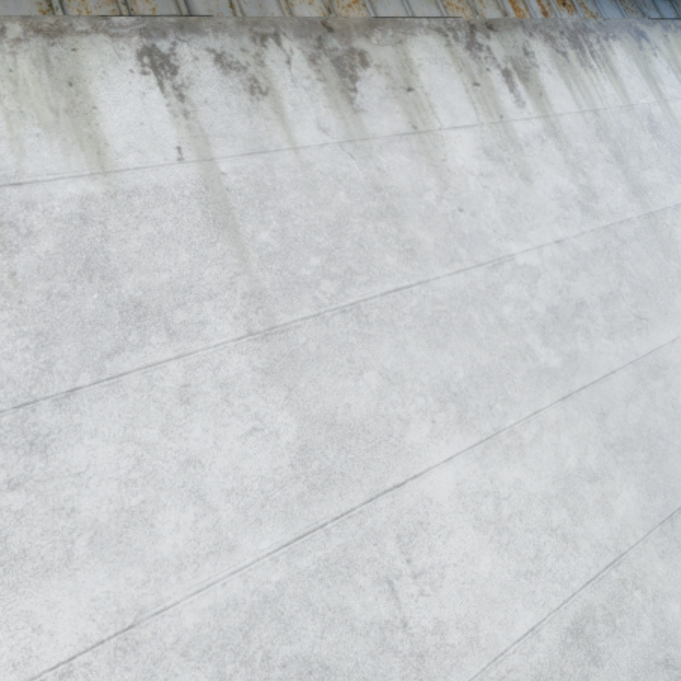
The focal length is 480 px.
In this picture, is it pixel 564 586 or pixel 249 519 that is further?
pixel 564 586

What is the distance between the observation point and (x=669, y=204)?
5.24m

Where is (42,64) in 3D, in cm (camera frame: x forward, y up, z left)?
(346, 195, 207)

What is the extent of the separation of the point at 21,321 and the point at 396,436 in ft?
8.24

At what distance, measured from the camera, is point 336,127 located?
4075mm

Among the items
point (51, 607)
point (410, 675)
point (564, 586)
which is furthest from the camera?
point (564, 586)

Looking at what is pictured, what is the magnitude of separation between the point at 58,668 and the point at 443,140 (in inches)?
182

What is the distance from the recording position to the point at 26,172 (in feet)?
10.8

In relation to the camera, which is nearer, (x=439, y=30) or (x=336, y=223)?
(x=336, y=223)

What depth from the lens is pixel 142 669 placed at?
2897 mm

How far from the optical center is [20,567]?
285 cm

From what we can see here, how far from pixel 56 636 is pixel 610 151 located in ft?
20.8

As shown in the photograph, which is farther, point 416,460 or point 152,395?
point 416,460

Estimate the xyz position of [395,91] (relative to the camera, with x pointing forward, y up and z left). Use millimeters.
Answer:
(4368, 2372, -531)

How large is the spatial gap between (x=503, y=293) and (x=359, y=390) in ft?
5.46

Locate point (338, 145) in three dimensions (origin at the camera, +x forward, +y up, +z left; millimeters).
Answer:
(4037, 1682, 7)

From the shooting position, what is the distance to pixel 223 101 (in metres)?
3.81

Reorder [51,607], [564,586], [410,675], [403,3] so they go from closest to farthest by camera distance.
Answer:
[51,607] → [410,675] → [564,586] → [403,3]

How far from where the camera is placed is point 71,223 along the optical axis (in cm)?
329

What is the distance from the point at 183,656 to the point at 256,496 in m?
0.89

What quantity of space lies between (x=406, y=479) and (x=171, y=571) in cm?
158

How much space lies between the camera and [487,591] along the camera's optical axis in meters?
3.55

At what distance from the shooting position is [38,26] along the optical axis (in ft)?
11.5
